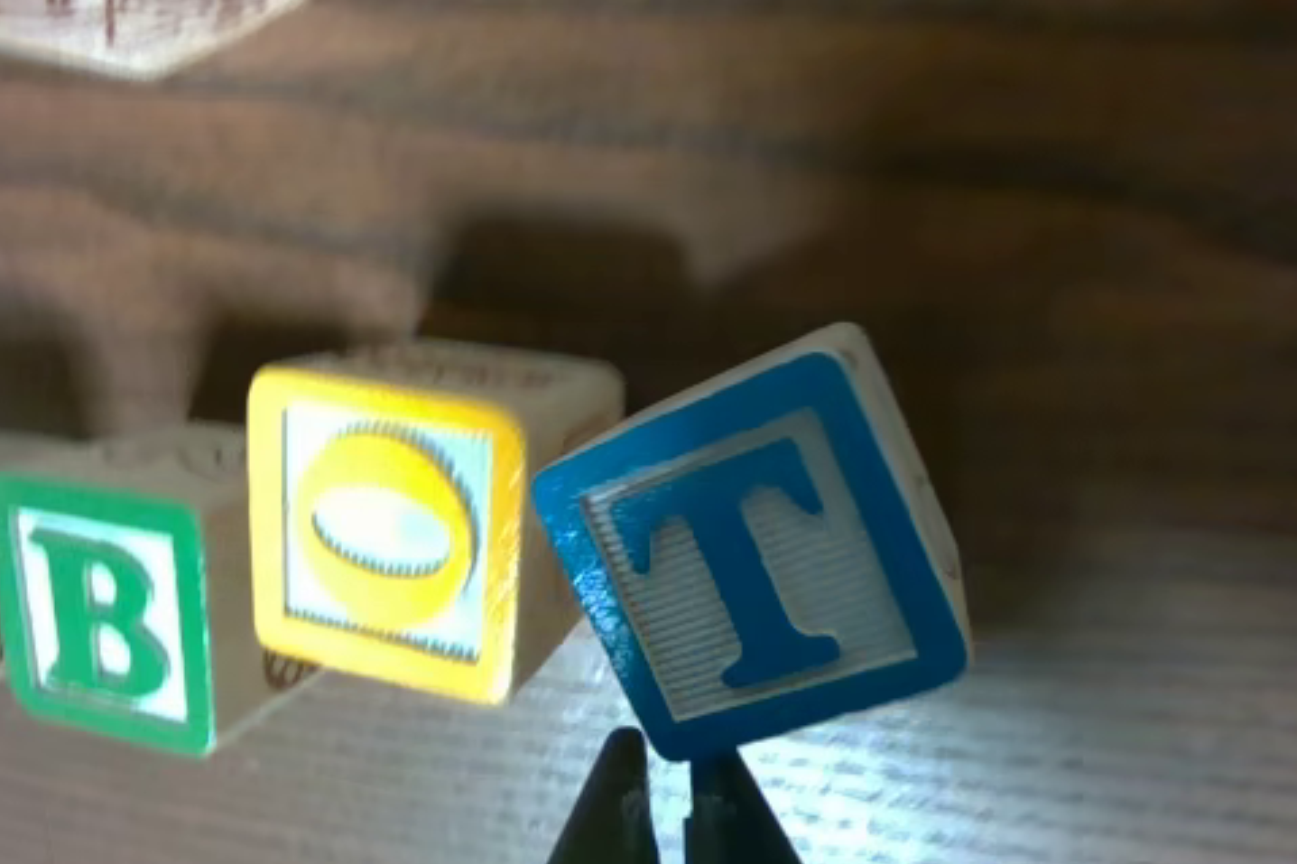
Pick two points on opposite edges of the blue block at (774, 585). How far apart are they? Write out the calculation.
Physical span ≈ 3.1 cm
Edges: (688, 394), (833, 715)
Apparent span = √((833 − 688)² + (715 − 394)²) = 352 px
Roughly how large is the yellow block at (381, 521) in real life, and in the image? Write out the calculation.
Physical span ≈ 3.0 cm
Edges: (372, 676), (390, 384)
Apparent span = √((390 − 372)² + (676 − 384)²) = 293 px
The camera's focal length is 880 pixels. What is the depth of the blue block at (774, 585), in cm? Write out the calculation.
Distance = focal length × physical span / apparent span = 880 × 3.1 / 352 = 7.8 cm
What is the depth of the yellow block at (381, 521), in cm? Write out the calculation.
Distance = focal length × physical span / apparent span = 880 × 3.0 / 293 = 9.0 cm
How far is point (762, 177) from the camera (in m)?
0.10
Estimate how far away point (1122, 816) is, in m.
0.10
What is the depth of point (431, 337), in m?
0.11
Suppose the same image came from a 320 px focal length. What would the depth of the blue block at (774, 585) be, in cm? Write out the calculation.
Distance = focal length × physical span / apparent span = 320 × 3.1 / 352 = 2.8 cm
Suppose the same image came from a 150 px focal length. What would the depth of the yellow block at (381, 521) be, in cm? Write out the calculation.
Distance = focal length × physical span / apparent span = 150 × 3.0 / 293 = 1.5 cm
